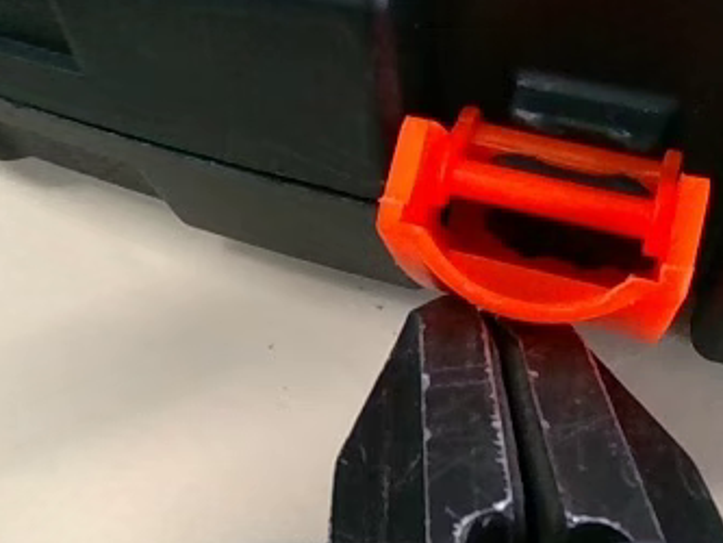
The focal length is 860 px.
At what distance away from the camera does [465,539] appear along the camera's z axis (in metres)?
0.058

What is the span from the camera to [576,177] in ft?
0.248

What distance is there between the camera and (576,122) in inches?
2.95

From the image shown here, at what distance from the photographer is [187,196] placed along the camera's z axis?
119 mm

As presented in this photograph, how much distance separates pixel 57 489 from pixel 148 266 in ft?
0.112

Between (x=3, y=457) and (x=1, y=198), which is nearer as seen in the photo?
(x=3, y=457)

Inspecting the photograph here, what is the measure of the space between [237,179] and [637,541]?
0.065 m

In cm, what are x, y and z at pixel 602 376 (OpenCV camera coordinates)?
(2.2, 0.9, 7.6)

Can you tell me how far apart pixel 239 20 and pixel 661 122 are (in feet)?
0.124

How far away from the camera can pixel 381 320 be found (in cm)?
11.8

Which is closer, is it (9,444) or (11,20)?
(11,20)

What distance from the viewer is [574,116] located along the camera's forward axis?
0.075m

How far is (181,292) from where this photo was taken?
0.415 ft

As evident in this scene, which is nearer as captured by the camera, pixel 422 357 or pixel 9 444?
pixel 422 357

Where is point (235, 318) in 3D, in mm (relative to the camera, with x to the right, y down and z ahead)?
(-17, 6, 122)

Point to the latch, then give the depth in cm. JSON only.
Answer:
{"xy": [543, 218], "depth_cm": 8.0}

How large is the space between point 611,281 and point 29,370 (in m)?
0.085

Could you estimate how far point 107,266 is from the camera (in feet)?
0.431
